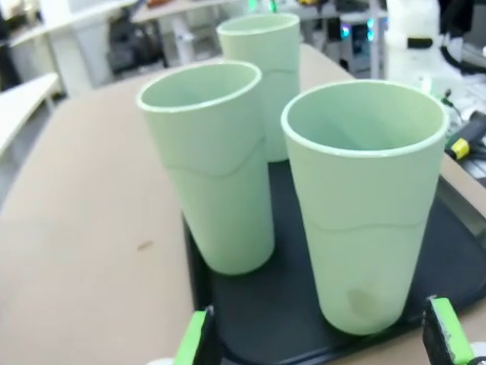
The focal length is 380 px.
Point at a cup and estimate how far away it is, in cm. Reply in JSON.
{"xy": [364, 139], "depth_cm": 24.0}
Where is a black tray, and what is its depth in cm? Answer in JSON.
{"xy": [276, 333], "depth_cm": 26.9}
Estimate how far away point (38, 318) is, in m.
0.289
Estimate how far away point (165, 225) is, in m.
0.382
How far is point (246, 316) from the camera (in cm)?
28.5
